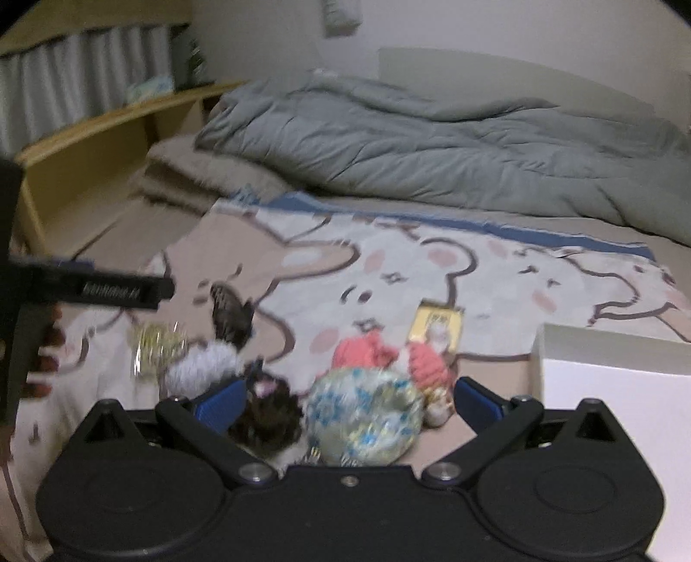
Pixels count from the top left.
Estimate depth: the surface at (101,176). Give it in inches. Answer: 30.8 in.
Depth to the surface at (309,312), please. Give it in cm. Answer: 40.1 cm.
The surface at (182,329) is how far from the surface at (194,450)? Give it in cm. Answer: 37.7 cm.
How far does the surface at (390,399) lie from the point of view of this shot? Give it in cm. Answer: 24.3 cm.
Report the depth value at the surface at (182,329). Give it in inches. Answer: 15.2 in.
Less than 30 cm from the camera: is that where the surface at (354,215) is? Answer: No.
